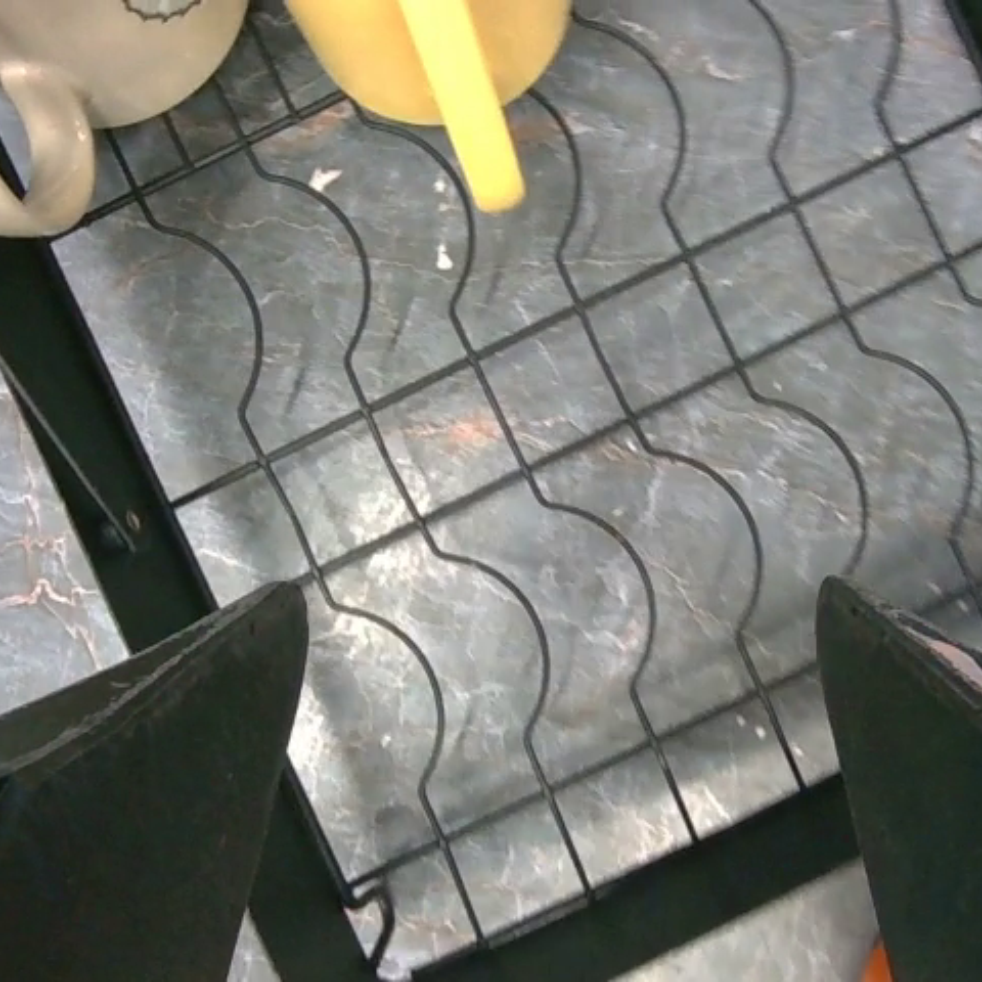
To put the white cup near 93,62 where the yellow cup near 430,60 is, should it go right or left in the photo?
Right
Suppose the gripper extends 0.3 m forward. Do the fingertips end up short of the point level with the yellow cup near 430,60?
Nope
